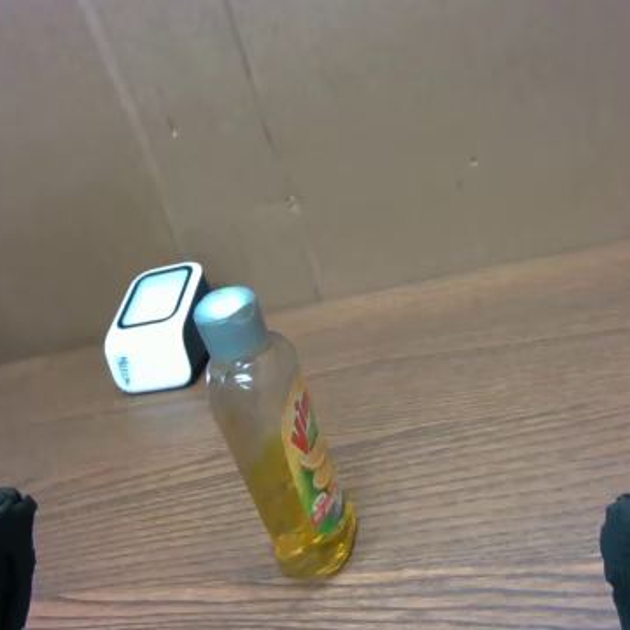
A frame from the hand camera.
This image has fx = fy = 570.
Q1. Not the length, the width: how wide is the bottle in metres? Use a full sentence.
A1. To fit around the bottle, the fingers should spread 0.046 metres.

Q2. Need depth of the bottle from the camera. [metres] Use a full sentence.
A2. The estimated depth of the bottle from the camera is 0.274 metres.

